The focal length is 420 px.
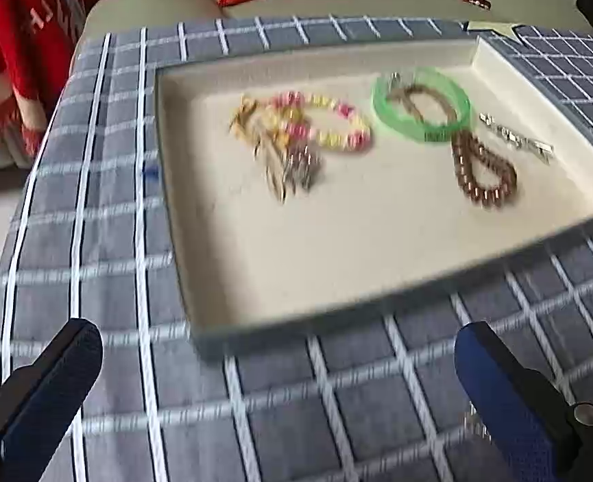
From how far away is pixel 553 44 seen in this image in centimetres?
41.6

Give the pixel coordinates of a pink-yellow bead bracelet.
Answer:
[330, 126]

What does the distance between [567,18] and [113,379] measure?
36.40 inches

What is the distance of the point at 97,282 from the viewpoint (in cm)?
21.0

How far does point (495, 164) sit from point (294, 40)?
0.23 metres

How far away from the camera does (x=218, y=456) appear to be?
0.16 m

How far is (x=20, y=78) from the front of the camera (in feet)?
1.98

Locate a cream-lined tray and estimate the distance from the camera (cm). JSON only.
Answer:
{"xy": [380, 252], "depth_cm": 22.4}

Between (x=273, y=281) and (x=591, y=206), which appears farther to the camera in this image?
(x=591, y=206)

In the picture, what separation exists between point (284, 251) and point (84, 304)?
110mm

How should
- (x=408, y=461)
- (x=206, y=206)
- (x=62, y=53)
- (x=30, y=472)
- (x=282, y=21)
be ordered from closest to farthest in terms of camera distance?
(x=30, y=472)
(x=408, y=461)
(x=206, y=206)
(x=282, y=21)
(x=62, y=53)

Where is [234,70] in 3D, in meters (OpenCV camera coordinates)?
(-0.046, -0.127, 0.295)

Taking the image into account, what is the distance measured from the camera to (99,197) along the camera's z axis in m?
0.24

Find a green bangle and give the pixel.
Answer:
(421,105)

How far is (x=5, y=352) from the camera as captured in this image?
0.18 metres

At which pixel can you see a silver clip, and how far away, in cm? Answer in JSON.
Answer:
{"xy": [514, 137], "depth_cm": 28.4}

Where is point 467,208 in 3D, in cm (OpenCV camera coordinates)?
(10.5, -1.8, 24.4)

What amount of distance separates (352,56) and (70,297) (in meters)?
0.27

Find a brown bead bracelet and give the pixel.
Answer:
(485,171)

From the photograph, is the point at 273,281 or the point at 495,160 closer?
the point at 273,281

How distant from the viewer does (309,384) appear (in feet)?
0.60

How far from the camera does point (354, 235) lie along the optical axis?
0.23 m
